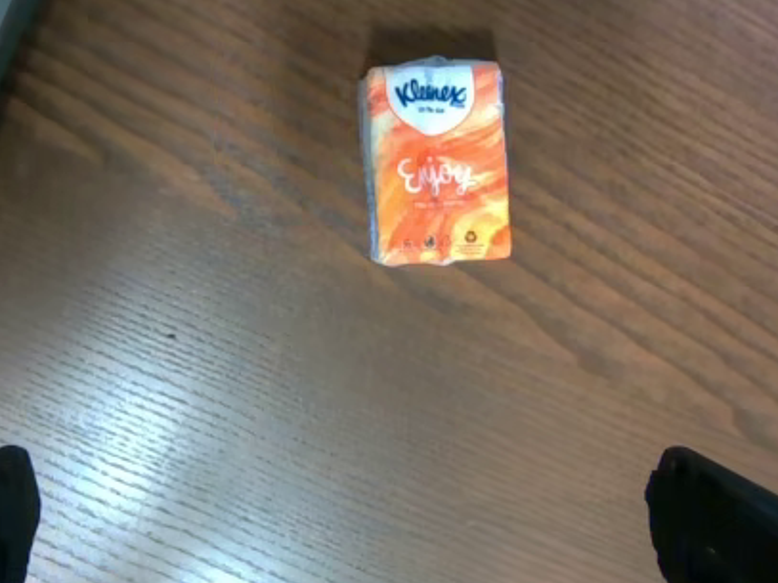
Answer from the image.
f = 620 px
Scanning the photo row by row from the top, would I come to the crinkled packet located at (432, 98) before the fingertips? Yes.
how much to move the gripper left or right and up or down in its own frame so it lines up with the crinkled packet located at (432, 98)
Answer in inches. 1.4 inches right, 1.0 inches up.
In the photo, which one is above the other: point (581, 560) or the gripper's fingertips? The gripper's fingertips.
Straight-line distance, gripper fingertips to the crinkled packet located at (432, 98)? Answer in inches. 6.7 inches.
